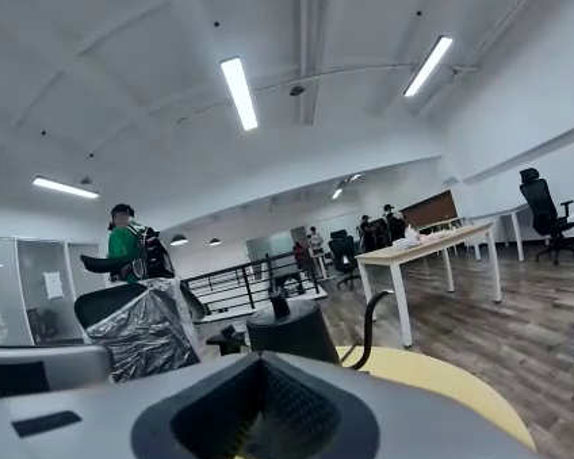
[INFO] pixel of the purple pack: Not in the image
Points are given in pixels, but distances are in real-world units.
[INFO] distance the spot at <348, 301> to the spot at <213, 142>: 13.6 ft
